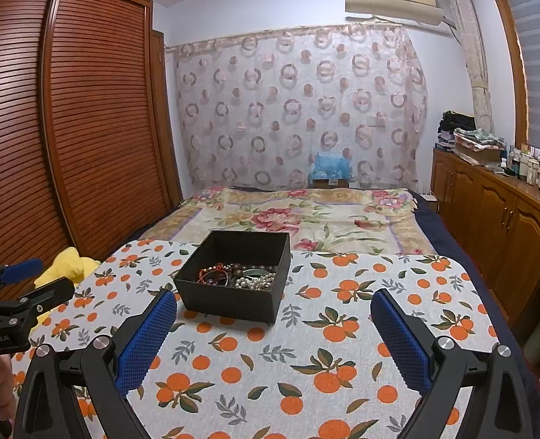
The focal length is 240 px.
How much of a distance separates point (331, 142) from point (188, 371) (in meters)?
2.079

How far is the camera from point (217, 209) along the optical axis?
4.504 feet

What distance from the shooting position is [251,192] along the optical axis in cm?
155.7

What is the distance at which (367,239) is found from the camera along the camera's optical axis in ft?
3.097

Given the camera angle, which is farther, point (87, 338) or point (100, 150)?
point (100, 150)

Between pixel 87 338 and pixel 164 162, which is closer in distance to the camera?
pixel 87 338

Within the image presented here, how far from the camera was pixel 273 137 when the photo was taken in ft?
6.820

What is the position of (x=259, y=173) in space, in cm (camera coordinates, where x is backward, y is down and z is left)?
(-224.7, -42.9, 9.6)

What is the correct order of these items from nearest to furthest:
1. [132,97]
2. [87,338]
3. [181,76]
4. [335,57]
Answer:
[87,338]
[132,97]
[335,57]
[181,76]

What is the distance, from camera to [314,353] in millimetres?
228

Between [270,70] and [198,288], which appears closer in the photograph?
[198,288]

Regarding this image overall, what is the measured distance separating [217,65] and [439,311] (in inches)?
93.04

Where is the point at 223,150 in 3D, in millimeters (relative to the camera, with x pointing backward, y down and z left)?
(-2215, -660, 449)

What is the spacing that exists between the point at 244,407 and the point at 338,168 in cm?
201.8

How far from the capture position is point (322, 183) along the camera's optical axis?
76.79 inches

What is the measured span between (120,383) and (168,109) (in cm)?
245.4

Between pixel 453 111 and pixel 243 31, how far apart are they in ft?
6.685

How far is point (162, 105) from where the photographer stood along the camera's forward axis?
1.909m

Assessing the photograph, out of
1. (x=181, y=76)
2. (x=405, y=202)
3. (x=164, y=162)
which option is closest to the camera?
(x=405, y=202)

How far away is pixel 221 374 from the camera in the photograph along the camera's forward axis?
21.2 centimetres

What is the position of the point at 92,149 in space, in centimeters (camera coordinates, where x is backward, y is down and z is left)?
(-81.7, -31.4, 78.5)

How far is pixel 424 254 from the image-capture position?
2.611 feet

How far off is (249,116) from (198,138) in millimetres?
564
